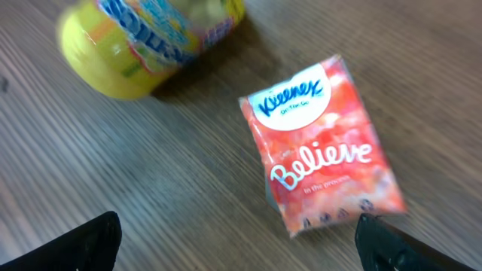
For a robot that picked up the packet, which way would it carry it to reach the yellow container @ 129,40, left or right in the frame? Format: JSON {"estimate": "left"}
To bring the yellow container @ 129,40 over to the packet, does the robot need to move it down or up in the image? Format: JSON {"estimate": "down"}
